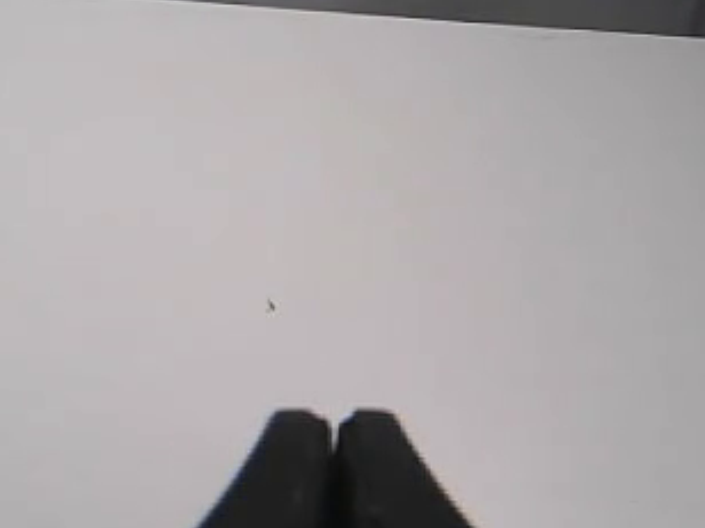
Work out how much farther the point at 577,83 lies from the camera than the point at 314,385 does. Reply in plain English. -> Behind the point at 314,385, at a greater camera distance, sits the point at 577,83, by 8.5 inches.
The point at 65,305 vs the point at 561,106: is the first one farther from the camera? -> No.
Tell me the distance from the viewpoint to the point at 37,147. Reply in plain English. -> Measured from the camera, the point at 37,147 is 19.8 inches away.
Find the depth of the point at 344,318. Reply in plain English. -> The estimated depth of the point at 344,318 from the camera is 17.0 inches.
